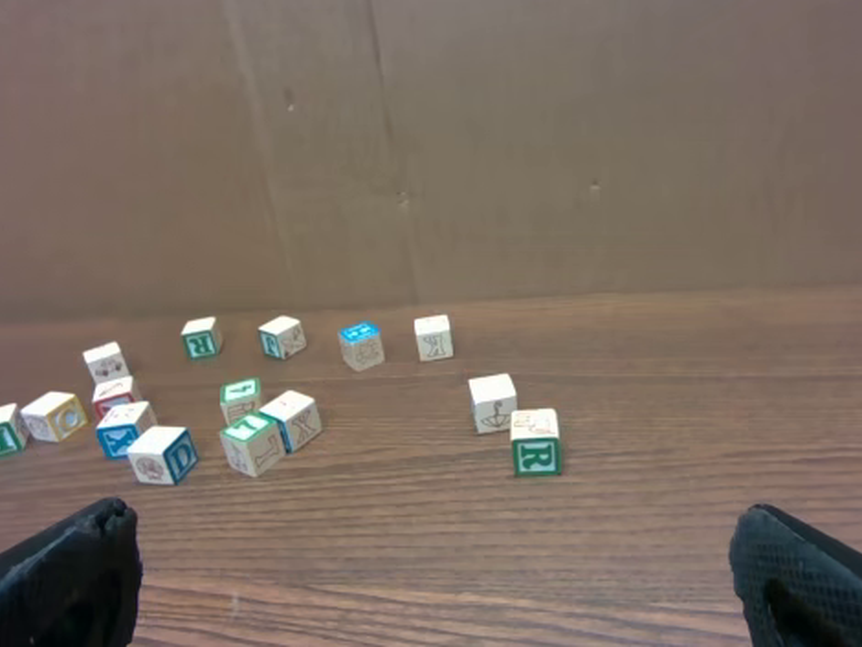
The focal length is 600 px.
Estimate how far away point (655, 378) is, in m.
0.46
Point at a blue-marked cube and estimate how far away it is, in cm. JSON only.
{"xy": [131, 418], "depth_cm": 45.3}
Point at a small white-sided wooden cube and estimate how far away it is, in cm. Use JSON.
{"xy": [494, 391], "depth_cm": 41.9}
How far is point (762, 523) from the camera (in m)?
0.09
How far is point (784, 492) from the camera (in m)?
0.34
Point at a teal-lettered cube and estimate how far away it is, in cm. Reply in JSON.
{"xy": [534, 424], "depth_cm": 37.8}
